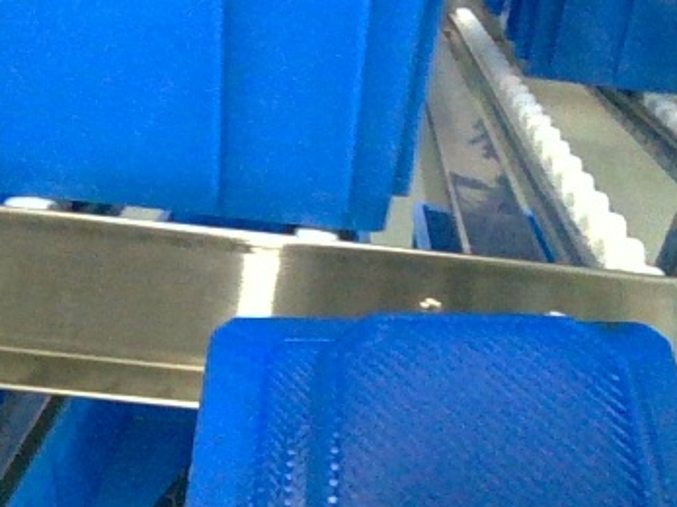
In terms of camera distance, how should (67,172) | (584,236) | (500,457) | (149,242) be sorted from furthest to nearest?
(584,236) > (67,172) > (149,242) > (500,457)

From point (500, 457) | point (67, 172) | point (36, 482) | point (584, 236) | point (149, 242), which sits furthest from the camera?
point (36, 482)

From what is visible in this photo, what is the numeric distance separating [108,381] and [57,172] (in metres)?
0.11

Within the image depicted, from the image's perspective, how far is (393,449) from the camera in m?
0.07

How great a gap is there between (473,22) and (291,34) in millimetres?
745

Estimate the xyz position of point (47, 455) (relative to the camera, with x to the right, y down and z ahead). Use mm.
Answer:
(-280, 195, 752)

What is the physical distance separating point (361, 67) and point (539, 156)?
297 millimetres

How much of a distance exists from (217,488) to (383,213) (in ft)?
1.10

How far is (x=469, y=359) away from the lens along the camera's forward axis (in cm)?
7.2

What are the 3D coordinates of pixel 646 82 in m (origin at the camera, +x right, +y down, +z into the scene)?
(0.311, -0.172, 0.802)

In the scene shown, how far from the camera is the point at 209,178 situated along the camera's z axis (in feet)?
1.29

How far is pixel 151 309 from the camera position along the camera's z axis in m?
0.35

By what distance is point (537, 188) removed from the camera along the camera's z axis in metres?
0.57

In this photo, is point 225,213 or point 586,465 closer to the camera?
point 586,465

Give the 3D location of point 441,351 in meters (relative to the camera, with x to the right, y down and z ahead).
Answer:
(0.009, 0.009, 0.072)

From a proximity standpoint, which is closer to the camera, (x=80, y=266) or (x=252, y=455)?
(x=252, y=455)

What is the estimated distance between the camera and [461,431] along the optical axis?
68 mm

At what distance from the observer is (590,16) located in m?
0.78

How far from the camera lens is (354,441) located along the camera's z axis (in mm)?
67

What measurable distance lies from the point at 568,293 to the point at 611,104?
0.58 m

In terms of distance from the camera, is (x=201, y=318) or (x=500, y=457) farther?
(x=201, y=318)

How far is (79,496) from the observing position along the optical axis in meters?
0.84

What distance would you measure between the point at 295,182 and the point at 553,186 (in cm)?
24.8
